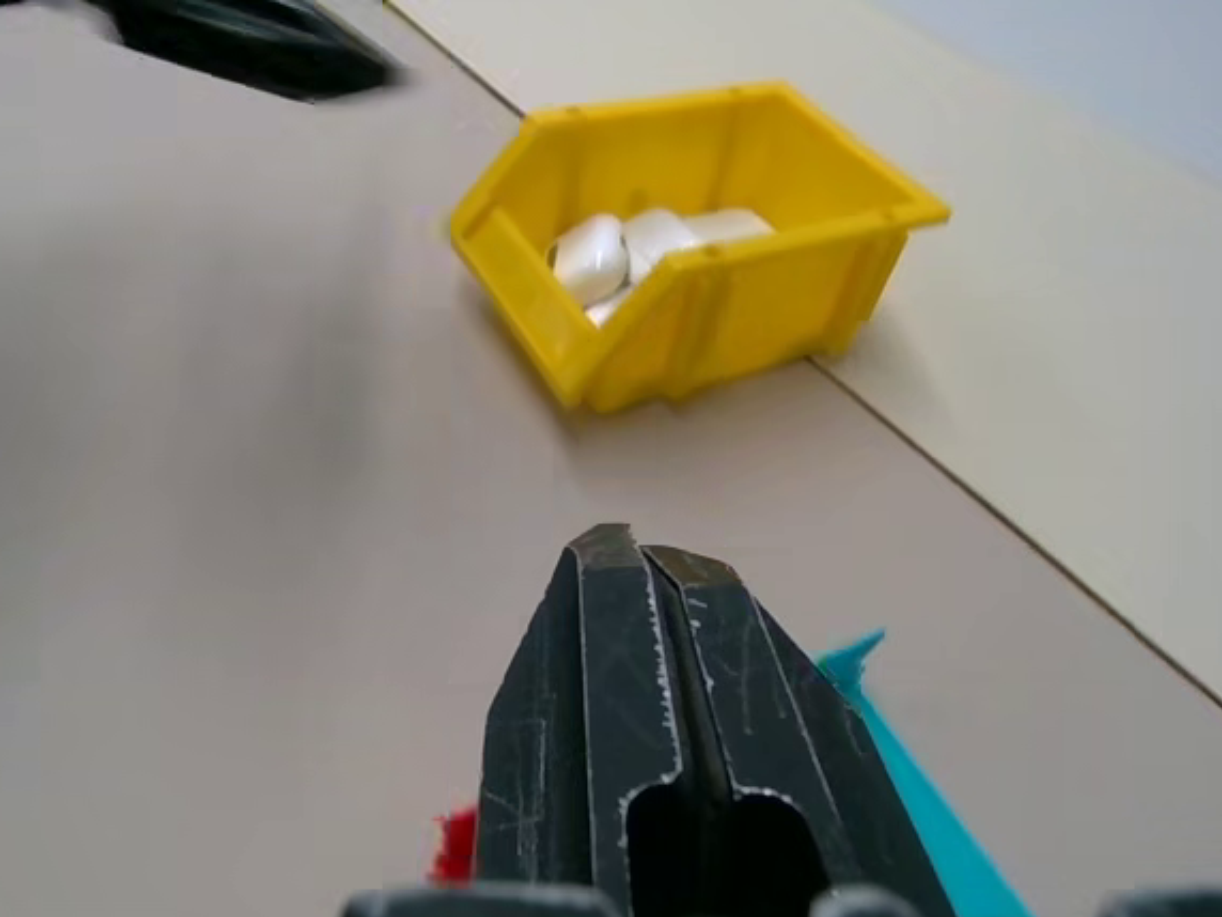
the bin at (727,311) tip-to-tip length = 19.1 cm
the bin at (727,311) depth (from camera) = 31.3 cm
